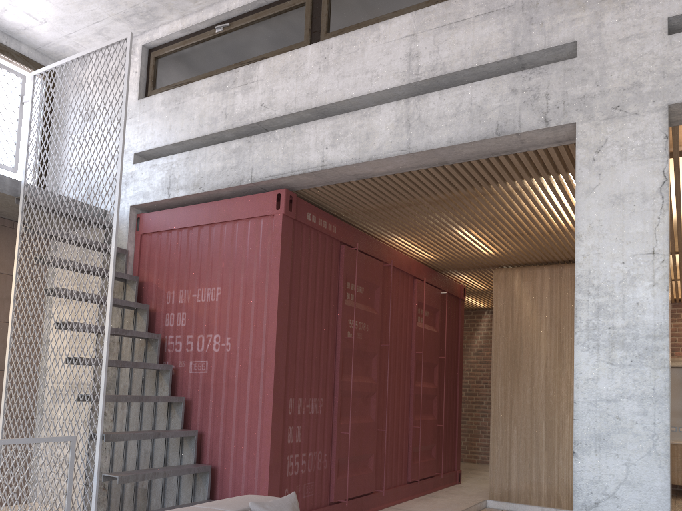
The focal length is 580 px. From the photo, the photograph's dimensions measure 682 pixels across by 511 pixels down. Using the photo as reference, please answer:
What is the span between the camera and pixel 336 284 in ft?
19.6

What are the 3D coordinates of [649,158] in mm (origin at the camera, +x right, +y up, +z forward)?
(1886, 585, 3701)

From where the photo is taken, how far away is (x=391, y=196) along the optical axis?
5.56 meters

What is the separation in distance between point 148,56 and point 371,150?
3214 mm

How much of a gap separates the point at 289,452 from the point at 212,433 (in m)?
0.73

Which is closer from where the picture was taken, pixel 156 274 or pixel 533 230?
pixel 156 274

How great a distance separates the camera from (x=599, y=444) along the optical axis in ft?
11.3

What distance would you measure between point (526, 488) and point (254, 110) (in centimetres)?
555

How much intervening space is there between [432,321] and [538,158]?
12.7 feet

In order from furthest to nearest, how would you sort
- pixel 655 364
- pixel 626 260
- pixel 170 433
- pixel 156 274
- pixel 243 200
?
pixel 156 274 → pixel 243 200 → pixel 170 433 → pixel 626 260 → pixel 655 364

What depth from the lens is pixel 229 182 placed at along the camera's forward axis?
5.51 m

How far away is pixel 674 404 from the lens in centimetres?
958

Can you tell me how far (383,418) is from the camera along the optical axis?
6.66 m

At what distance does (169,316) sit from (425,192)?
2.72 meters

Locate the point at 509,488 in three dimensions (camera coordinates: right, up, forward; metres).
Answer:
(2.20, -3.01, 7.26)

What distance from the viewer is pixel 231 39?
602 cm

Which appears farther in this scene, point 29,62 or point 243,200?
point 29,62

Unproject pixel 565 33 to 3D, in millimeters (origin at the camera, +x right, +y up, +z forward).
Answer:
(1501, 1464, 4171)

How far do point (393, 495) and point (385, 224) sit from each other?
319 centimetres

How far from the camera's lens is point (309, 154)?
5.09 m

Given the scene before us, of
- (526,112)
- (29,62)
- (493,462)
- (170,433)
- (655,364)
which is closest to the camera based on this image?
(655,364)

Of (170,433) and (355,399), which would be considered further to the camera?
(355,399)

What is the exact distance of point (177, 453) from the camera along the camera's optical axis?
5155mm
